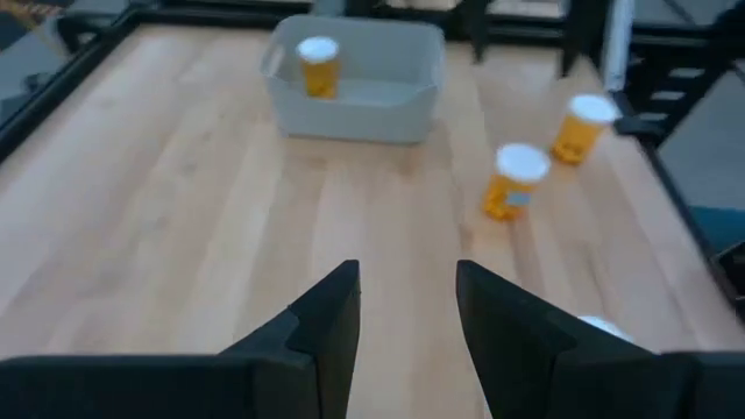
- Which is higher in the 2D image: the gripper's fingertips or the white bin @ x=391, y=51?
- The white bin @ x=391, y=51 is higher in the 2D image.
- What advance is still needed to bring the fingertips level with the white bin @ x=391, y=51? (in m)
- Only counting the approach direction, the white bin @ x=391, y=51 is forward of the fingertip plane by 0.430 m.
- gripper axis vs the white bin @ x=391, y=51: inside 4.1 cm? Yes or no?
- no
